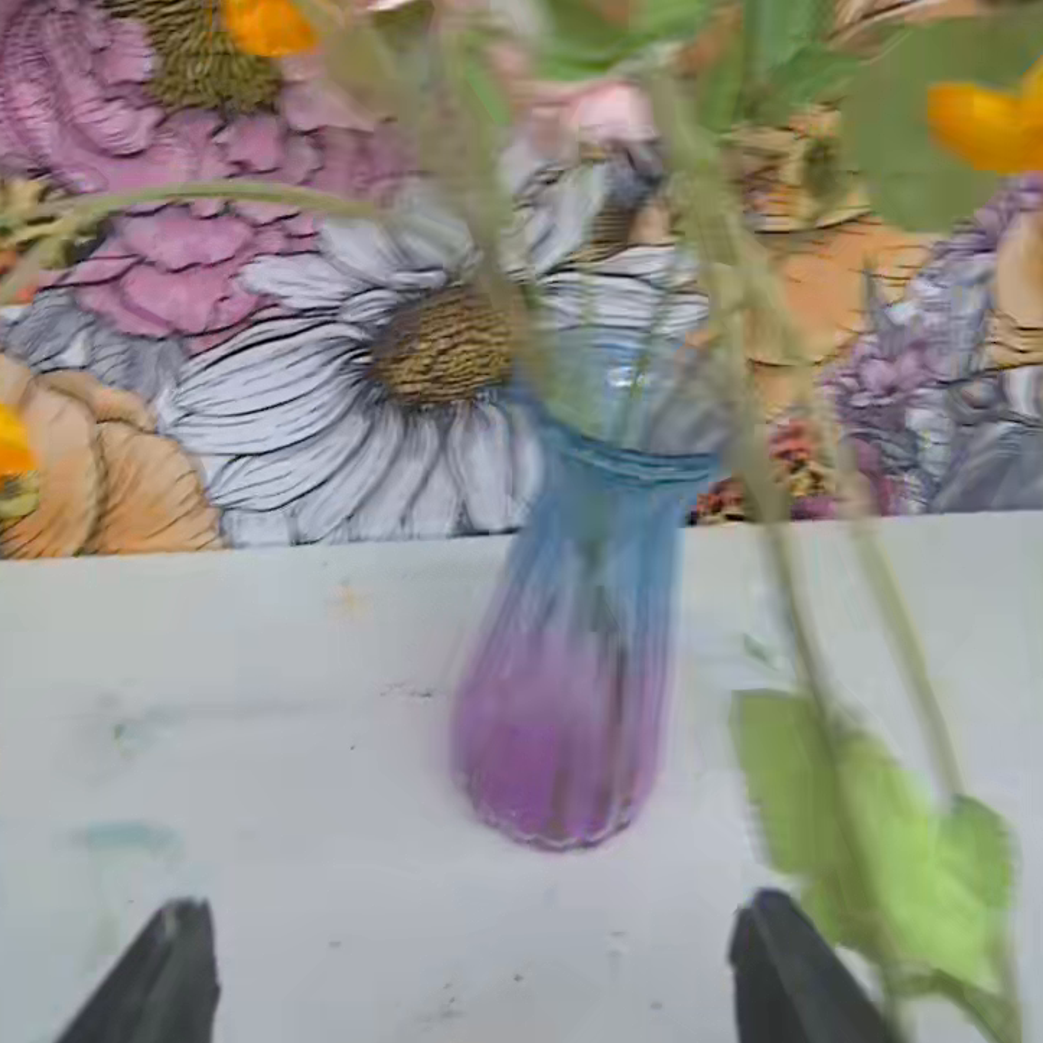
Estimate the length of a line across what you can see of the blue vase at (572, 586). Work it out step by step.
True size ≈ 7.7 cm
Edge pixels: (505, 573), (674, 608)
Size in pixels = √((674 - 505)² + (608 - 573)²) = 173 px
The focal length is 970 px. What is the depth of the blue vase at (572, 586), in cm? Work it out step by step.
Depth = focal length · true size / size in pixels = 970 · 7.7 / 173 = 43.2 cm
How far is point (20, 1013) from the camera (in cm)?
37.9
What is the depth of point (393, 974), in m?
0.409
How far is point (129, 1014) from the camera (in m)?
0.077
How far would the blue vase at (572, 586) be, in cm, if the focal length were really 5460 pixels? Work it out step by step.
Depth = focal length · true size / size in pixels = 5460 · 7.7 / 173 = 243.0 cm
